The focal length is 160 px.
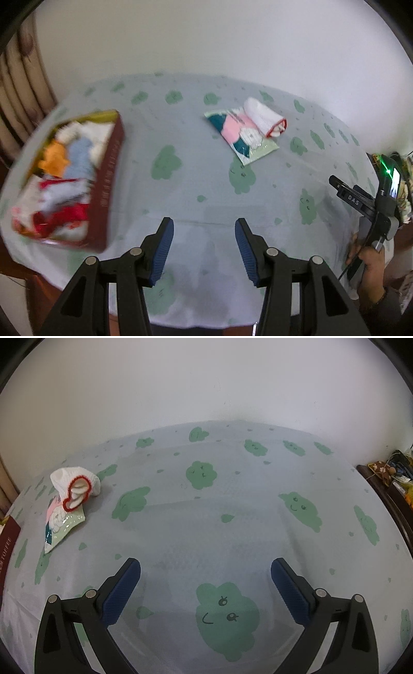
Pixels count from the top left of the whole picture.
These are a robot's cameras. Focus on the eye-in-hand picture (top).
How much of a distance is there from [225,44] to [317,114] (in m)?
0.383

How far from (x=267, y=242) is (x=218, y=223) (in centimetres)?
7.3

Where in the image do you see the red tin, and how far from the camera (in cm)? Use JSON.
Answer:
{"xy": [108, 181], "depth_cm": 19.7}

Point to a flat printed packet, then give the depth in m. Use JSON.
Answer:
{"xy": [243, 136], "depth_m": 0.266}

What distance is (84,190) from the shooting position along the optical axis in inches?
6.05

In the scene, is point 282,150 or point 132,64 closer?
point 282,150

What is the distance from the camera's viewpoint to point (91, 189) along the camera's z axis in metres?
0.165

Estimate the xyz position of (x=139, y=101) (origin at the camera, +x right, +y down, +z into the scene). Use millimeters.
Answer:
(-164, -193, 346)

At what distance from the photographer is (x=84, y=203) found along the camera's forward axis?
0.149 metres

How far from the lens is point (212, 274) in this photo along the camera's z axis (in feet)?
0.534

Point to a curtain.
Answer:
(21, 90)

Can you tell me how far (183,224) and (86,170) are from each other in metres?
0.159

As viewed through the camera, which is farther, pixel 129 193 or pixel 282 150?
pixel 282 150

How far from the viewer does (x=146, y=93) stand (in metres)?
0.368

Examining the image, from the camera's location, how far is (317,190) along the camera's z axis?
0.243 metres

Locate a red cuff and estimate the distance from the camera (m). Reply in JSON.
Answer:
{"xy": [271, 131], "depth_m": 0.264}

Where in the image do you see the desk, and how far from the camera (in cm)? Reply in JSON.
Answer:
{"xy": [196, 181], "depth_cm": 23.3}

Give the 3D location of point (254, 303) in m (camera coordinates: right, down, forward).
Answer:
(0.062, 0.153, 0.143)

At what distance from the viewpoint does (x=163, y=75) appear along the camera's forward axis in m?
0.435

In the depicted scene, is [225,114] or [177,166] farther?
[225,114]

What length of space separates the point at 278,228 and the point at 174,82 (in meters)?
0.460

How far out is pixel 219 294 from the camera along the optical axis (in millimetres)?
149
